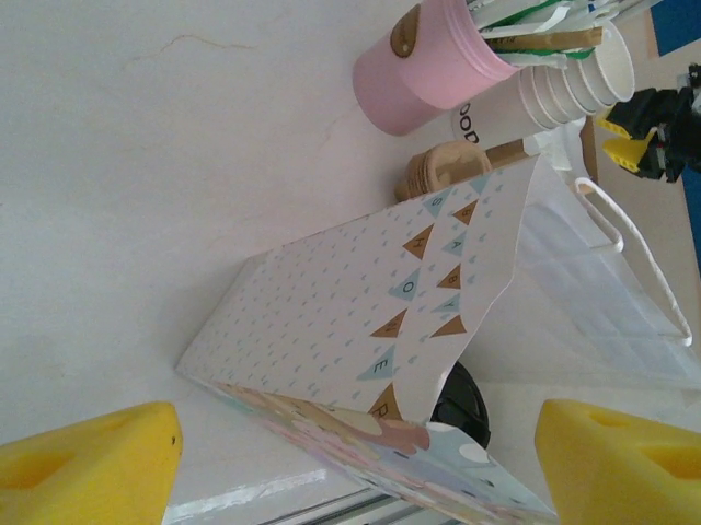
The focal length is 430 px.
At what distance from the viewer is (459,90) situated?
1.366 ft

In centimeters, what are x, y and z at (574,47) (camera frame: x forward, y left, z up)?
(34.5, -18.1, 17.4)

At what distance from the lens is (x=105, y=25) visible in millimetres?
332

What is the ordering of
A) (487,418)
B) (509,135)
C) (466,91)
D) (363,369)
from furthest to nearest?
(509,135), (466,91), (487,418), (363,369)

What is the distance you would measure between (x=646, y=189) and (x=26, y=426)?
2.955 ft

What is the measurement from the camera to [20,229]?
279 millimetres

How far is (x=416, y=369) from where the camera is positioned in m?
0.123

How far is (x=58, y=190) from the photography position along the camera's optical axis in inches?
11.63

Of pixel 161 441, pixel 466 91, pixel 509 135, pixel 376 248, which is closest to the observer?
pixel 161 441

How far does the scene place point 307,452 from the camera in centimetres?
37.0

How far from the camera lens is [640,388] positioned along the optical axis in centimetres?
26.8

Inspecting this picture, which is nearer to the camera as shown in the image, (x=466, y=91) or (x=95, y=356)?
(x=95, y=356)

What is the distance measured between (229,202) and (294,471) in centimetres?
23.6

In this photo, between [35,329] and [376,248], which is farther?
[35,329]

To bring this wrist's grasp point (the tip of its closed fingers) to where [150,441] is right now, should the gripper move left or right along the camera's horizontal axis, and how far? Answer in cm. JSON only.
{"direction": "left", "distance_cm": 4.0}

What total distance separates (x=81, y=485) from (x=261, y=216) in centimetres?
33.3

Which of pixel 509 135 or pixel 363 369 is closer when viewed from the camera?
pixel 363 369

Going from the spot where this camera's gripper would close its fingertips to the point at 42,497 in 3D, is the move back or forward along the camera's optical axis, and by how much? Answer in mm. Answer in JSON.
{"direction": "back", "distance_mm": 36}

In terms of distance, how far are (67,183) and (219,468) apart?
0.238 meters

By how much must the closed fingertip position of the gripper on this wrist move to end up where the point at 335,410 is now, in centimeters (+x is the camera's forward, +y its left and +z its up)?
(4.7, 0.7, -1.4)

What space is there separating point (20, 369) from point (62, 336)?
29mm

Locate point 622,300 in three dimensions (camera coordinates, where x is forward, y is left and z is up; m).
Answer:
(0.206, -0.131, -0.019)

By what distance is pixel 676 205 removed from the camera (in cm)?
71.7

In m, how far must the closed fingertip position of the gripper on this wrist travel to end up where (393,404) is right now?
0.027

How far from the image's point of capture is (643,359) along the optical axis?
0.788ft

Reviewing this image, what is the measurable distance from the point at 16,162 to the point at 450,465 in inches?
12.72

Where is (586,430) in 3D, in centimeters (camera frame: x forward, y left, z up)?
(7.5, -4.1, -3.0)
